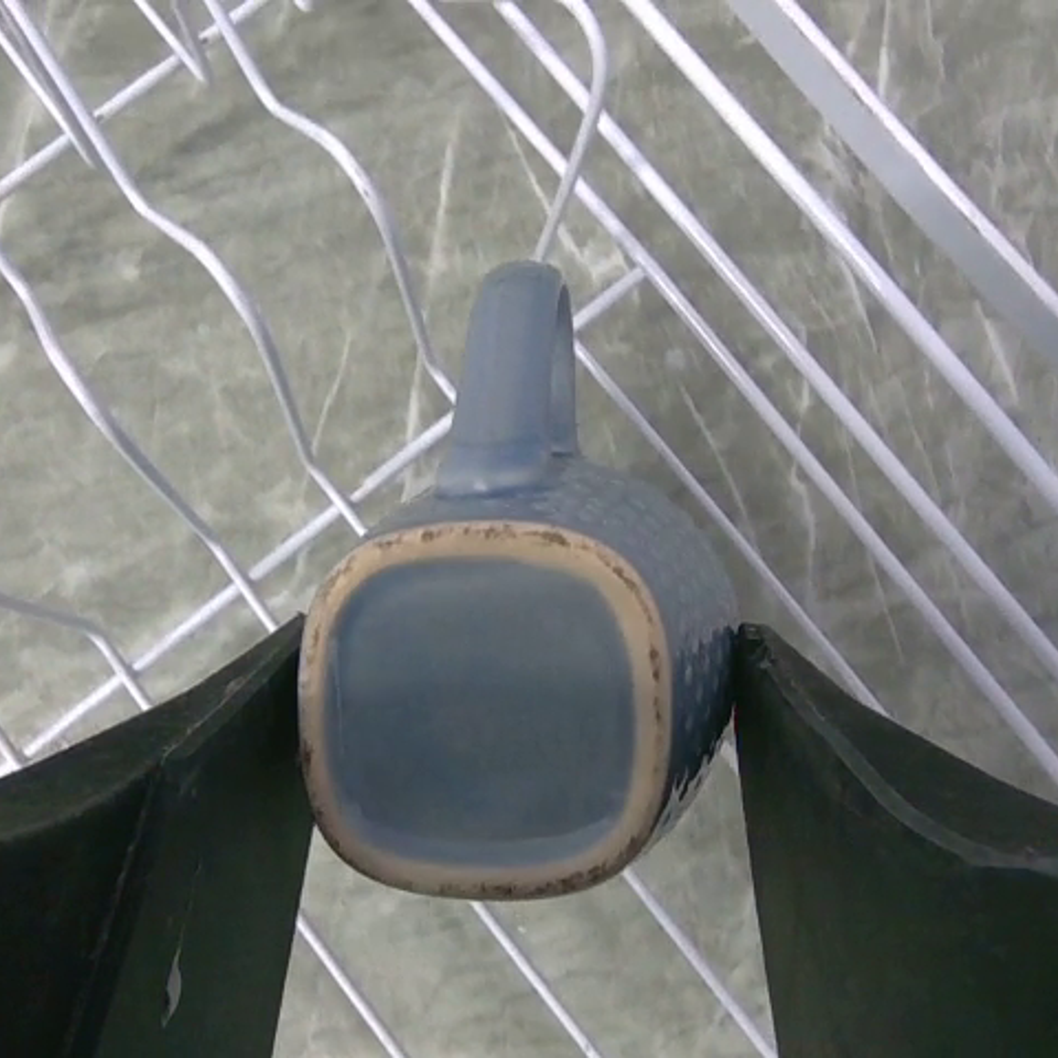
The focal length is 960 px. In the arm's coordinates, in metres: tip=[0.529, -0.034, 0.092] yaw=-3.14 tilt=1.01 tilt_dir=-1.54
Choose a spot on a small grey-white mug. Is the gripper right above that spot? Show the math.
Small grey-white mug: at (490, 662)
Going straight down, the gripper lands at: (533, 644)
Gap right in the image ≈ -0.001 m
Gap up in the image ≈ -0.003 m
Image right, in the arm's axes = (cos(yaw), sin(yaw)) = (cos(-3.14), sin(-3.14)) = (-1.000, -0.002)
Image up, in the arm's axes = (-sin(yaw), cos(yaw)) = (0.002, -1.000)
Move = gap right × image right + gap up × image up = -0.001 × (-1.000, -0.002) + (-0.003) × (0.002, -1.000) = (0.001, 0.003) m
Target = tip + move = (0.529, -0.034) + (0.001, 0.003) = (0.530, -0.031) m
Length of the move = √(0.001² + 0.003²) = 0.003 m
Lined up (within 0.02 m)? 0.003 < 0.02, so yes
